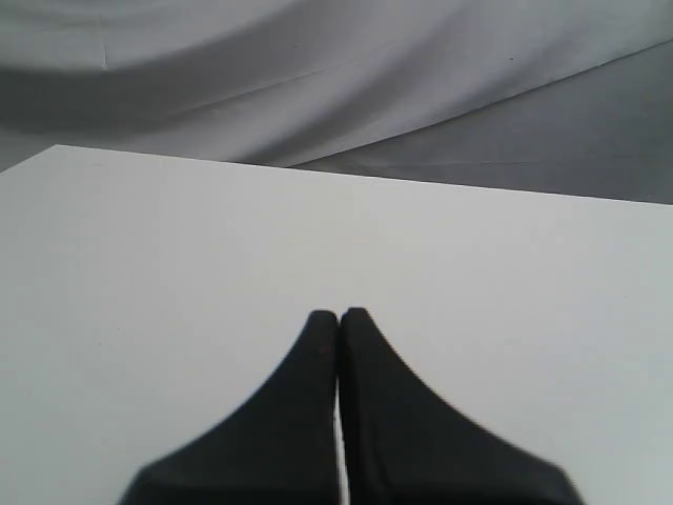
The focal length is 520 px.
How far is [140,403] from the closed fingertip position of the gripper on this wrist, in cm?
29.3

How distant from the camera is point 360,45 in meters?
1.05

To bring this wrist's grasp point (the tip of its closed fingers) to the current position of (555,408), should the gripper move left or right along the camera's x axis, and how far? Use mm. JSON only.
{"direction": "right", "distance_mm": 151}

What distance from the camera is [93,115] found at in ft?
3.81

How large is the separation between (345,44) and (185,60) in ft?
1.09

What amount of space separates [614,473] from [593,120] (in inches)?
38.40

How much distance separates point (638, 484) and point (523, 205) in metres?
0.39

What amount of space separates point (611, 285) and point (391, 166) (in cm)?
74.2

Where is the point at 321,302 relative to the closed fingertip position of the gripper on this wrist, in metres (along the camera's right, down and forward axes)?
(-0.014, 0.035, 0.347)

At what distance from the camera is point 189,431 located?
13.46 inches

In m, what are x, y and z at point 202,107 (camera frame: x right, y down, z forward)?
(-0.290, -0.266, 1.140)

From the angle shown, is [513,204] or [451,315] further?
[513,204]

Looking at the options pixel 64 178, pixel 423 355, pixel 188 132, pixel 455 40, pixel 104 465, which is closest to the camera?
pixel 104 465

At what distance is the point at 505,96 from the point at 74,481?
1.04 m

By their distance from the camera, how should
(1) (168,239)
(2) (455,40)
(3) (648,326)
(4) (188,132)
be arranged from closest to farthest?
(3) (648,326), (1) (168,239), (2) (455,40), (4) (188,132)

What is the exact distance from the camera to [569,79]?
1.08 m

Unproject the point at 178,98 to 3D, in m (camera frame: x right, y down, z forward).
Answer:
(-0.340, -0.284, 1.131)

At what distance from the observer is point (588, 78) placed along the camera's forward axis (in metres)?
1.08

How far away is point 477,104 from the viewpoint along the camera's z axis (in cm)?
111.5

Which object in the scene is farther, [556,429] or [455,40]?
[455,40]

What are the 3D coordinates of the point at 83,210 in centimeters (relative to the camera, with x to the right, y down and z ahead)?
(-29.2, -2.1, 60.8)

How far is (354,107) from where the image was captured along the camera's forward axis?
44.29 inches

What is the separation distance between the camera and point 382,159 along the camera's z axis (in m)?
1.19

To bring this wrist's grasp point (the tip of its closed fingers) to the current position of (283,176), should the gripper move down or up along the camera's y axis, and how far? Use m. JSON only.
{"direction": "up", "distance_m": 0.105}

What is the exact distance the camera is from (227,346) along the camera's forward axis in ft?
1.36

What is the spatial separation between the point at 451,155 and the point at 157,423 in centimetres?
96.1

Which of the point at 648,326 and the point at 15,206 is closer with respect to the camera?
the point at 648,326
